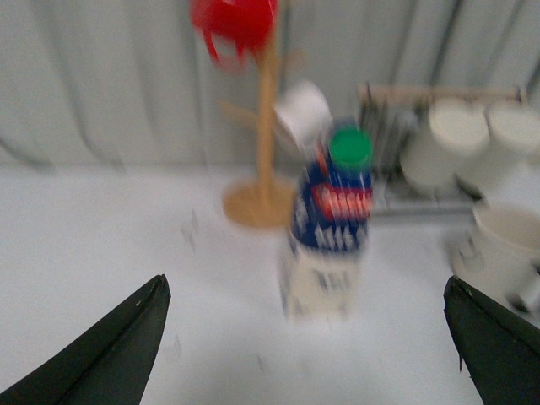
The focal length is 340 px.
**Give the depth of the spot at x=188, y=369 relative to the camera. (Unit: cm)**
31.9

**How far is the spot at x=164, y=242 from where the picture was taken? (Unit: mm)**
458

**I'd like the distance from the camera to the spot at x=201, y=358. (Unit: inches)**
12.9

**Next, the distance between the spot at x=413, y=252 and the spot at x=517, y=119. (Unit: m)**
0.215

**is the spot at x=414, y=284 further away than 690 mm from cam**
No.

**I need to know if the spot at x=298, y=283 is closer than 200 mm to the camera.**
No.

